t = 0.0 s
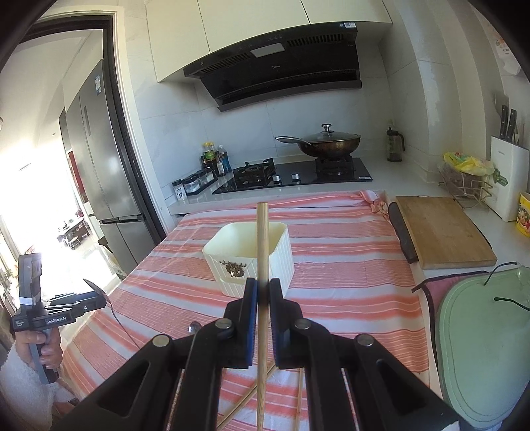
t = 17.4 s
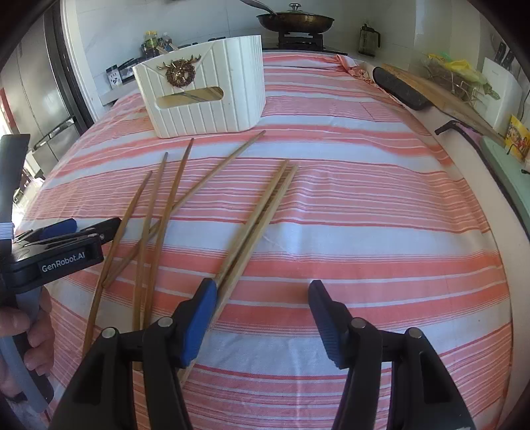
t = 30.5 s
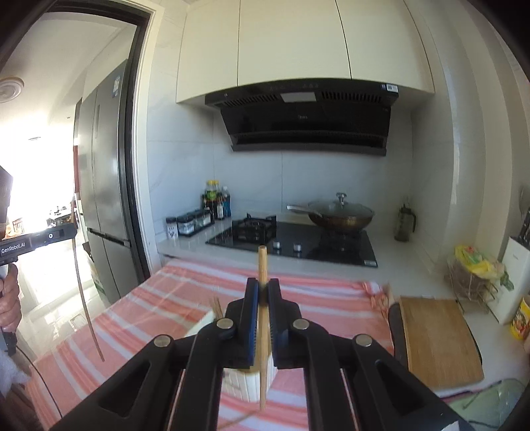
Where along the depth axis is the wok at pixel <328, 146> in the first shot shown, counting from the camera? 78.7 centimetres
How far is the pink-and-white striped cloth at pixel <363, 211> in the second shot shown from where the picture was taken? 15.5 centimetres
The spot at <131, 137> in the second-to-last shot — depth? 27.8 centimetres
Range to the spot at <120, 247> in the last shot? 100.8 centimetres
